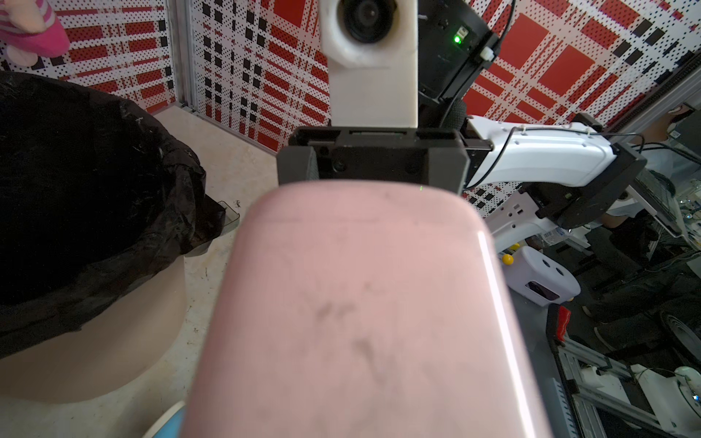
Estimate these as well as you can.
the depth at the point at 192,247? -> 0.253 m
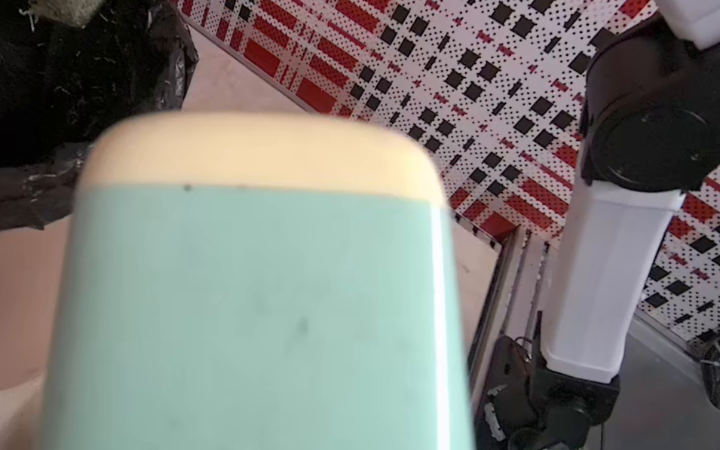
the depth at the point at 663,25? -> 0.360 m
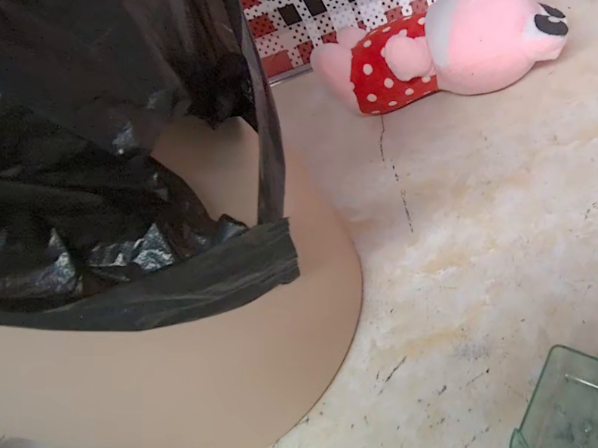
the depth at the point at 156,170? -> 0.206 m
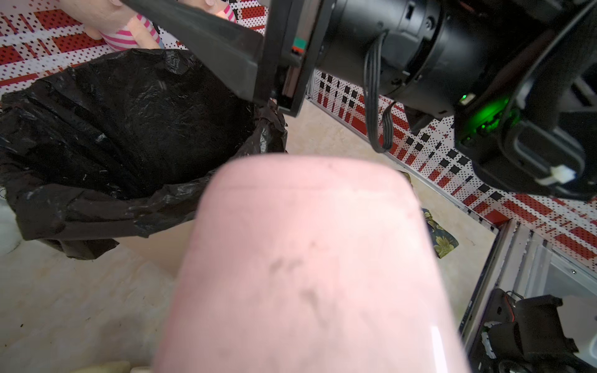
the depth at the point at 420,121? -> 0.151 m
